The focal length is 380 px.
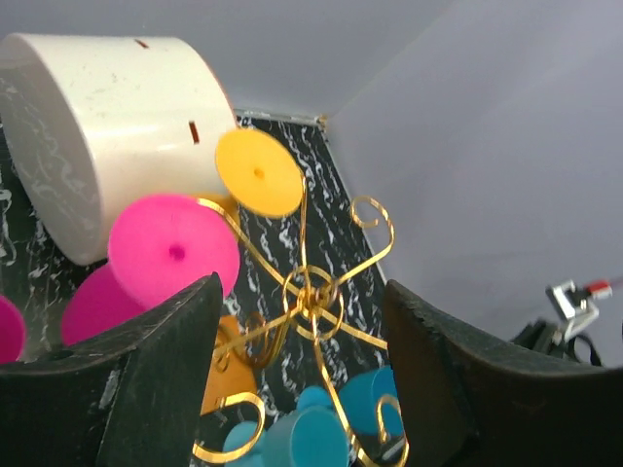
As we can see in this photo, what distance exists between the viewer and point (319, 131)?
0.969m

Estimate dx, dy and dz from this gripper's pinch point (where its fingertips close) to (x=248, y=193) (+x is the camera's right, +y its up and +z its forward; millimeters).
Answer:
(-37, 49, 119)

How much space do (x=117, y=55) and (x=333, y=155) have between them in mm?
661

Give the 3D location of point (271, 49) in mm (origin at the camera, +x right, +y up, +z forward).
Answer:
(-63, 353, 716)

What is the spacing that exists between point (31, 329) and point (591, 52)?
34.27 inches

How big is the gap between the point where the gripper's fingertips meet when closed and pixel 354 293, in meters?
0.660

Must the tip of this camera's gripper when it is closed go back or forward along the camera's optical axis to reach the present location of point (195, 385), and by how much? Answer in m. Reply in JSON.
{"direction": "back", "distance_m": 0.035}

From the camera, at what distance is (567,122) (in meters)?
0.614

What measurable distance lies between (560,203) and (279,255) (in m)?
0.490

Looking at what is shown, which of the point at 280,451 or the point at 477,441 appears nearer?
the point at 477,441

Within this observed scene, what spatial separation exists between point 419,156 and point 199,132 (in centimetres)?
56.3

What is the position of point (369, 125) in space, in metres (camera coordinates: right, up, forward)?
(0.157, 0.269, 0.924)

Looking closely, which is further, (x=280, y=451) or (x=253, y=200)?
(x=280, y=451)

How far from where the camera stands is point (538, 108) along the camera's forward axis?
643mm

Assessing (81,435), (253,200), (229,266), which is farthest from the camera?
(253,200)

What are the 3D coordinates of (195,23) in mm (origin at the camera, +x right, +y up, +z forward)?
(-175, 340, 605)

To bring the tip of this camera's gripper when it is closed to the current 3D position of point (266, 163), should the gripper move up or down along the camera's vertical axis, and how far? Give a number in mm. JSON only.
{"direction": "up", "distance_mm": 74}

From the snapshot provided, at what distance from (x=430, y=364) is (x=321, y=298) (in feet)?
0.666

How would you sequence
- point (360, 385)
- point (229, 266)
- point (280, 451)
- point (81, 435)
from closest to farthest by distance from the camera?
point (81, 435) < point (229, 266) < point (280, 451) < point (360, 385)

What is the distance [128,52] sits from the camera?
1.245 feet

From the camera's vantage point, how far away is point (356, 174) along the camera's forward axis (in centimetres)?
96.2

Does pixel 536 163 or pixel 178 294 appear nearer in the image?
pixel 178 294

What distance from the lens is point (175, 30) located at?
603mm

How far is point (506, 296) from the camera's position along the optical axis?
0.714 meters

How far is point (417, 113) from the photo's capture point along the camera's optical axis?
2.698 ft

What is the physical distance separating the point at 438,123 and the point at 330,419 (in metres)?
0.616

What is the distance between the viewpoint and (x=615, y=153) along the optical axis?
571mm
